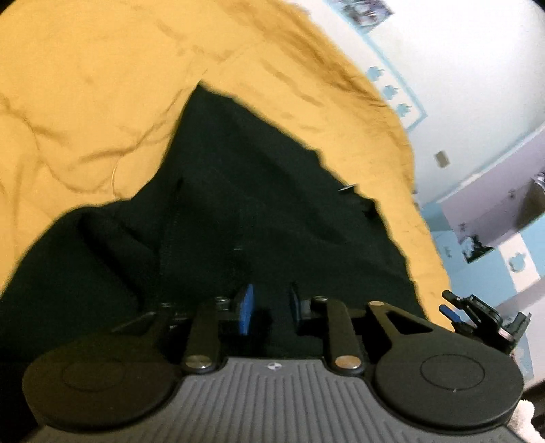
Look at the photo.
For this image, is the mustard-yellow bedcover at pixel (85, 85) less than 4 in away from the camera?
no

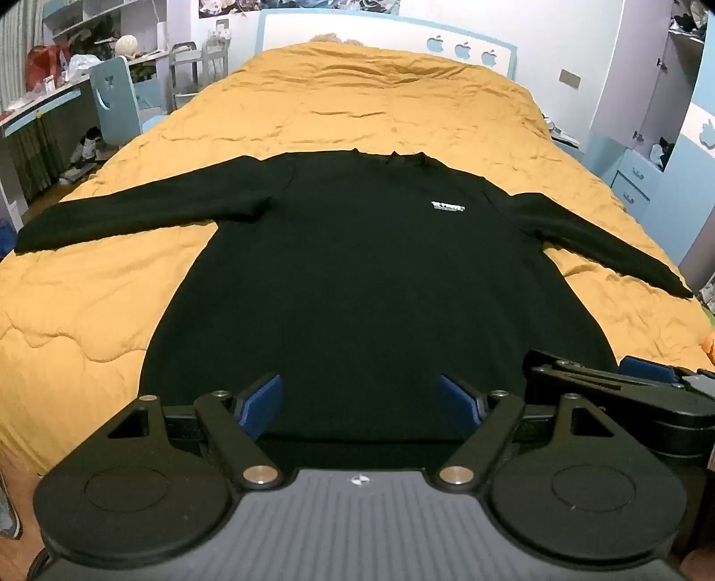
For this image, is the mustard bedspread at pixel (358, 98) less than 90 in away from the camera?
yes

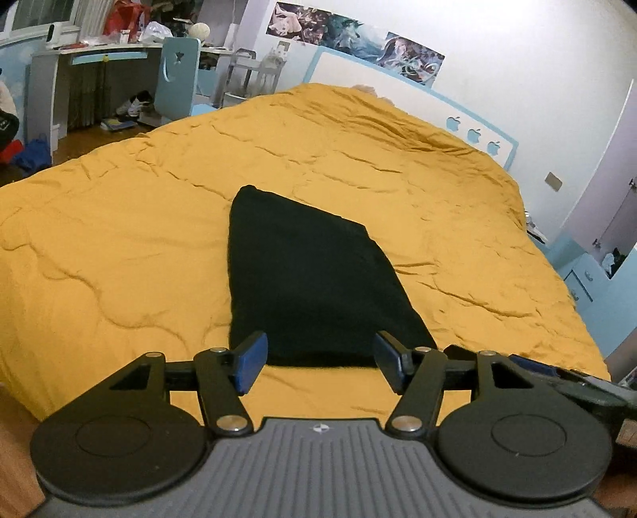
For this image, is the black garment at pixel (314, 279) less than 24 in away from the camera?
yes

